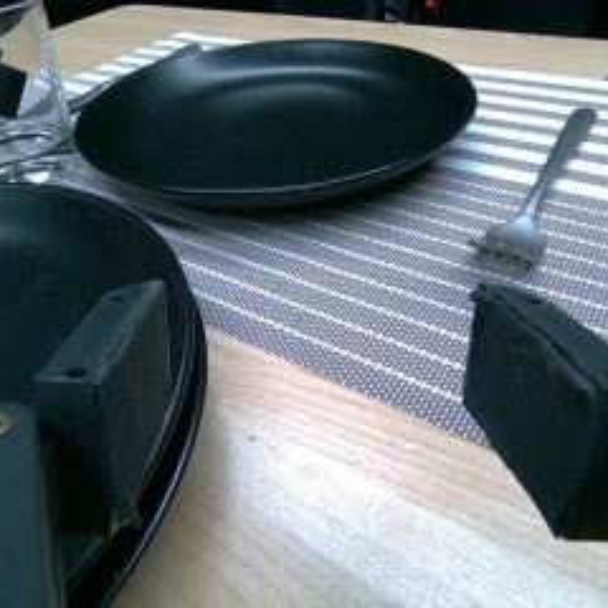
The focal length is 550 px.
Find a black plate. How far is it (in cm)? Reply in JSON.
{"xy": [264, 125], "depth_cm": 31.3}
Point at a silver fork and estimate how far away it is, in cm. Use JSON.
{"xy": [513, 239], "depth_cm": 21.8}
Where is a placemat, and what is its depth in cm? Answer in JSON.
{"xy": [338, 282], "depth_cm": 21.3}
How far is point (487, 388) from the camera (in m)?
0.096
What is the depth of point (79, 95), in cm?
41.0
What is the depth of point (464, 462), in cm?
15.0
